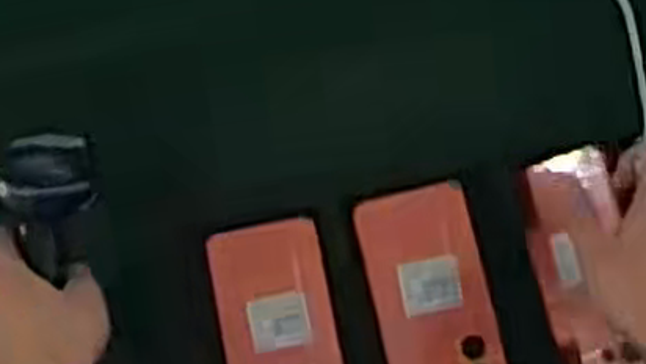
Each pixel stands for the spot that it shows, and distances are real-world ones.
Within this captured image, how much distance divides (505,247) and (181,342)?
225mm

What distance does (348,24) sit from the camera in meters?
0.753

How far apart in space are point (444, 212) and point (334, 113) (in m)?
0.097

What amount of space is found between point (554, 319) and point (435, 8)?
21.5cm

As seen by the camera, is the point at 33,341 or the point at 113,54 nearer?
the point at 33,341

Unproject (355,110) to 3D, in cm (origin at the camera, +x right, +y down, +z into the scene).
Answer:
(2.1, -4.7, 75.8)

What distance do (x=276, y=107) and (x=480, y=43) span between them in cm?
14.0

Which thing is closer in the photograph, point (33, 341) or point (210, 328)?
point (33, 341)

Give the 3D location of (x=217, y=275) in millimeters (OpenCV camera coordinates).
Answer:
(-71, 62, 769)

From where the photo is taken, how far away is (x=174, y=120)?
775mm

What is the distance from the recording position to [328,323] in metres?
0.761

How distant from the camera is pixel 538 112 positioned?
74.4cm

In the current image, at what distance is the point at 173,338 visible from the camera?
769mm

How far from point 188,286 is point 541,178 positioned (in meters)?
0.244

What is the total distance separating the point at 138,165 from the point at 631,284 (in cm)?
33.3

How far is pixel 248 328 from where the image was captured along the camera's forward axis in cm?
76.5

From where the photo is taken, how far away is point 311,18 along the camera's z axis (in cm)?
75.8

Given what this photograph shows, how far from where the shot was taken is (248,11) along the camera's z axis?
30.14 inches

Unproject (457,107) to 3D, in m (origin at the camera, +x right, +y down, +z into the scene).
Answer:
(0.088, -0.049, 0.748)

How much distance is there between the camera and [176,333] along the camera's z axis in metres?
0.770
